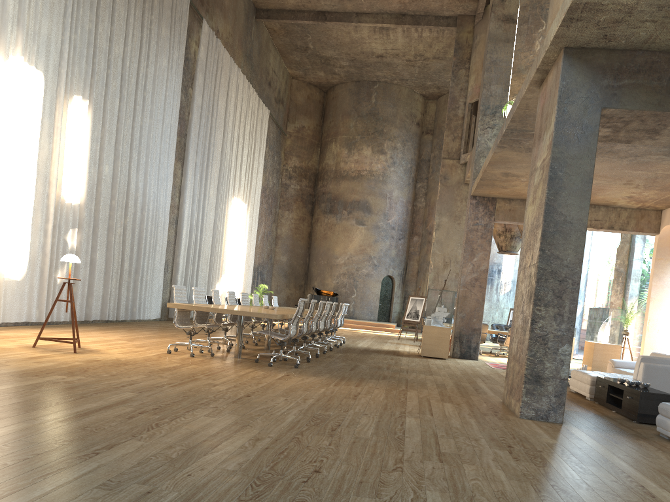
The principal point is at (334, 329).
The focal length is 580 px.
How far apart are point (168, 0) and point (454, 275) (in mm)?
12141

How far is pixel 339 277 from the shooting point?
27.5 metres

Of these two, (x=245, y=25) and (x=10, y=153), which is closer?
(x=10, y=153)

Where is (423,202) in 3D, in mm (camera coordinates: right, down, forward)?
(4438, -6300, 28783)

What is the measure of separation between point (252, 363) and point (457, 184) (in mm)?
14277

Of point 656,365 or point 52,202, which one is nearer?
point 656,365

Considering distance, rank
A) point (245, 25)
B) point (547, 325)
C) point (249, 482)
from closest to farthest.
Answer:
point (249, 482), point (547, 325), point (245, 25)

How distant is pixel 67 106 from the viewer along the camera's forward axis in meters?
10.7

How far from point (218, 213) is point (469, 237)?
363 inches

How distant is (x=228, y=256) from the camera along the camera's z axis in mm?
20658

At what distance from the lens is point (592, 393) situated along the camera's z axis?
816 cm

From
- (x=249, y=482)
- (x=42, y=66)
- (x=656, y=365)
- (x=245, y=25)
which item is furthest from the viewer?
(x=245, y=25)

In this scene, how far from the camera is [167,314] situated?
652 inches

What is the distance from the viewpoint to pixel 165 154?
14.9 metres

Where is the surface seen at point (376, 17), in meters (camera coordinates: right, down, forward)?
(1.50, -11.25, 20.76)

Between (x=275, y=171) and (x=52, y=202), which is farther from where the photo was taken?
(x=275, y=171)

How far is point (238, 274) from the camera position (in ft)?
72.6

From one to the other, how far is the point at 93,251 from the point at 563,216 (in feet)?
31.8

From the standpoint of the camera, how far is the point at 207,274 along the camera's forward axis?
18848mm

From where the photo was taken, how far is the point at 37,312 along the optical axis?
34.7 ft

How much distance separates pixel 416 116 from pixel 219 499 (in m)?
27.9

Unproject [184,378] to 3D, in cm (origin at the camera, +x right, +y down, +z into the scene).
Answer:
(-167, 55, 638)

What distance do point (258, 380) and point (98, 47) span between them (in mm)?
8625
